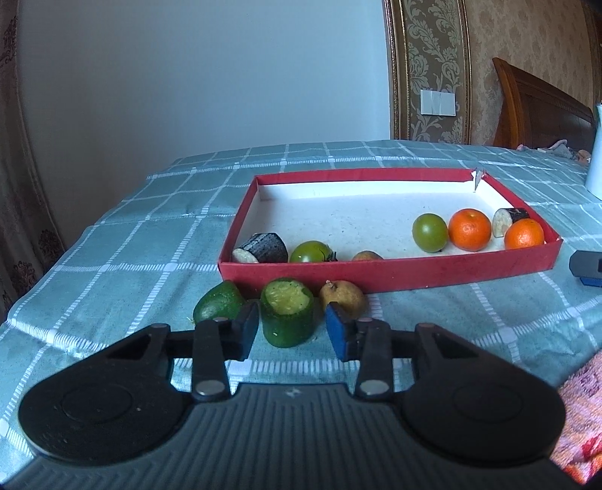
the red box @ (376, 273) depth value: 18.8 cm
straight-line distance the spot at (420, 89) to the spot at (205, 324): 98.9 cm
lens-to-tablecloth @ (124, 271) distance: 24.8 cm
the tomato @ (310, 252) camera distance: 20.0 cm
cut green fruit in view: true
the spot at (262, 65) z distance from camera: 72.1 cm
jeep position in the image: jeep not found
